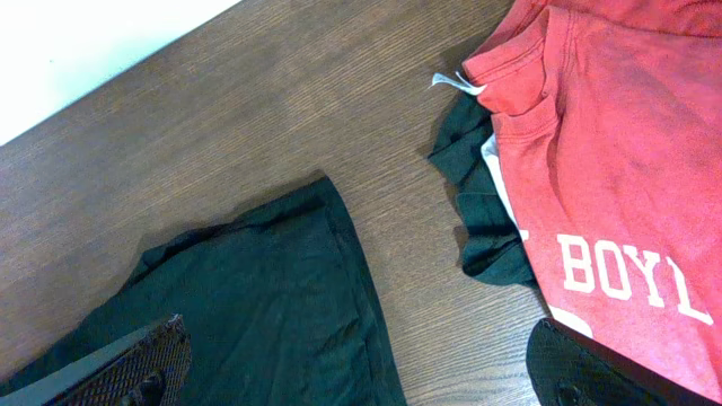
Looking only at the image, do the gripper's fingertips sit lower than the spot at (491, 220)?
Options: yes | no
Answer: yes
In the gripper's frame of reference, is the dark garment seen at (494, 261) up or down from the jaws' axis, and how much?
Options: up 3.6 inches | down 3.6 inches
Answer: down 3.6 inches
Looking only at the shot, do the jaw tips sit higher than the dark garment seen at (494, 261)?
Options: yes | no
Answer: no
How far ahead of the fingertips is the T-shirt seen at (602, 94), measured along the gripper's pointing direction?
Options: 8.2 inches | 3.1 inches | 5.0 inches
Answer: 8.2 inches
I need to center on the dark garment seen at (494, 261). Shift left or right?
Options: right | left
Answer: right
